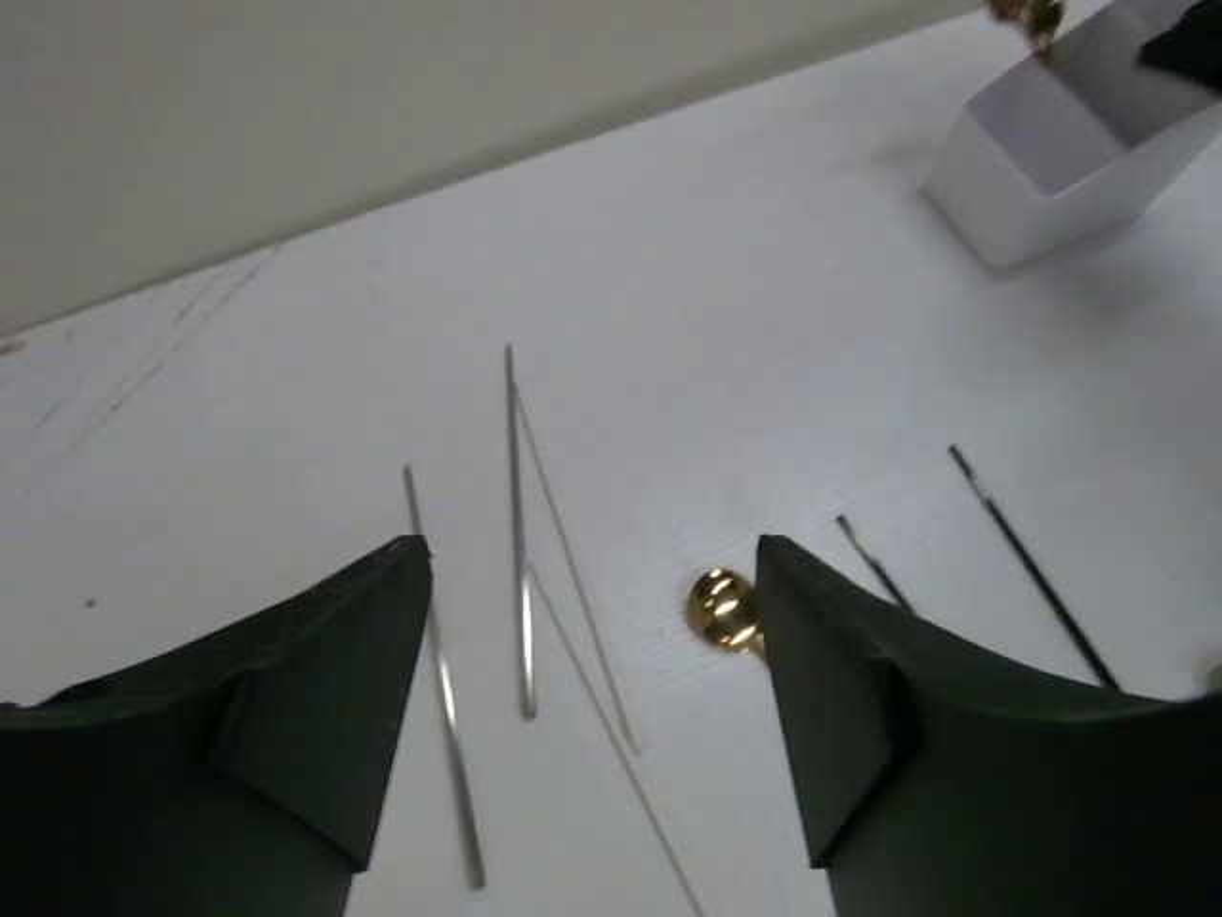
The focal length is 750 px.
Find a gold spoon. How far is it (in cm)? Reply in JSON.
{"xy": [722, 612], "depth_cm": 41.4}
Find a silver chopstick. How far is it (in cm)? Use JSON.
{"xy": [478, 877], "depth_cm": 36.8}
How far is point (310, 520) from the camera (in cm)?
44.3
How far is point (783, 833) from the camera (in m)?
0.378
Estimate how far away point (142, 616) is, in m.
0.420
